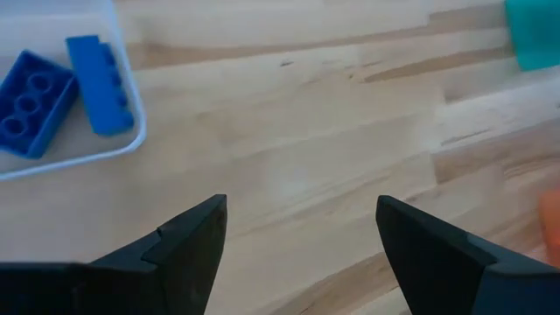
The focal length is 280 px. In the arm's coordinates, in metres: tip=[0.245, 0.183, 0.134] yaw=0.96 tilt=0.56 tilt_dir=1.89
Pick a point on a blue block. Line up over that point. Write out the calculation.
Blue block: at (39, 84)
Going straight down, the gripper lands at: (234, 197)
Error right in the image ≈ -0.136 m
Error up in the image ≈ 0.077 m
Image right, in the arm's axes = (cos(yaw), sin(yaw)) = (cos(0.96), sin(0.96)) = (0.574, 0.819)
Image up, in the arm's axes = (-sin(yaw), cos(yaw)) = (-0.819, 0.574)
Move = error right * image right + error up * image up = -0.136 * (0.574, 0.819) + 0.077 * (-0.819, 0.574) = (-0.141, -0.067) m
Target = tip + move = (0.245, 0.183) + (-0.141, -0.067) = (0.104, 0.116) m
Length of the move = sqrt((-0.141)^2 + (-0.067)^2) = 0.156 m
Lined up before the move (within 0.02 m)? 0.156 >= 0.02, so no
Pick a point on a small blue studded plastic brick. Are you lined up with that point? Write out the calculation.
Small blue studded plastic brick: at (103, 96)
Going straight down, the gripper lands at: (234, 197)
Error right in the image ≈ -0.095 m
Error up in the image ≈ 0.069 m
Image right, in the arm's axes = (cos(yaw), sin(yaw)) = (cos(0.96), sin(0.96)) = (0.574, 0.819)
Image up, in the arm's axes = (-sin(yaw), cos(yaw)) = (-0.819, 0.574)
Move = error right * image right + error up * image up = -0.095 * (0.574, 0.819) + 0.069 * (-0.819, 0.574) = (-0.111, -0.038) m
Target = tip + move = (0.245, 0.183) + (-0.111, -0.038) = (0.134, 0.145) m
Length of the move = sqrt((-0.111)^2 + (-0.038)^2) = 0.117 m
Lined up (within 0.02 m)? 0.117 >= 0.02, so no
